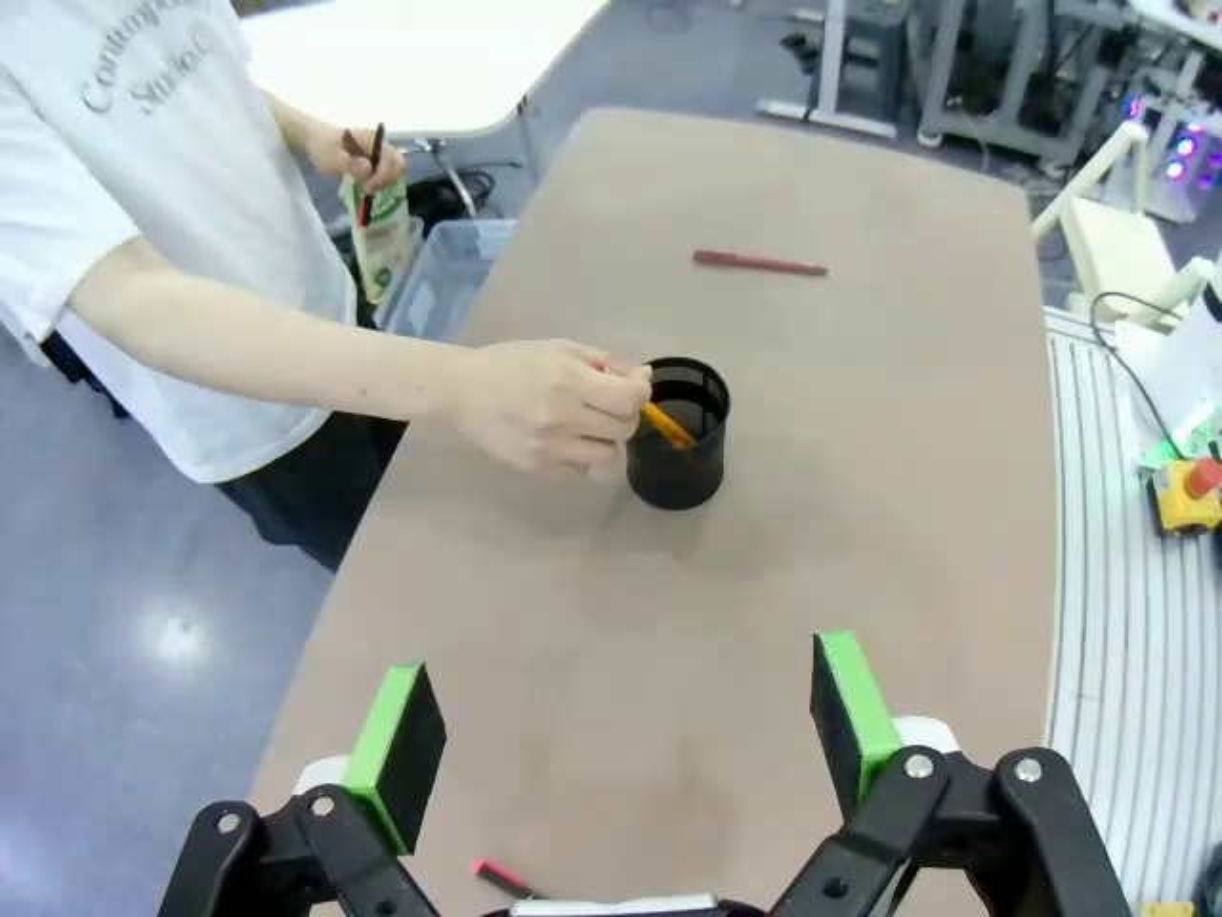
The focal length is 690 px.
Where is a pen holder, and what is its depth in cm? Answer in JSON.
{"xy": [673, 478], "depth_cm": 52.6}
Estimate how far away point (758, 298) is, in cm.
67.4
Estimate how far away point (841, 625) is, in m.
0.51
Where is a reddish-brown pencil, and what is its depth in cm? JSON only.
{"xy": [701, 256], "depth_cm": 70.2}
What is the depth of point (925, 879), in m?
0.41
